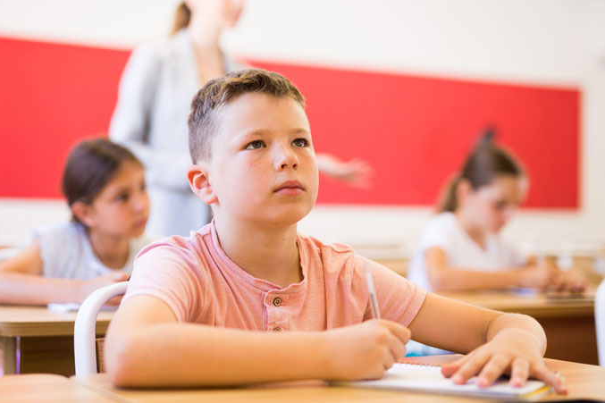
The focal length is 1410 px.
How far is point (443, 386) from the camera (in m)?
1.741
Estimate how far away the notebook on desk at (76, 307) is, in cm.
243.5
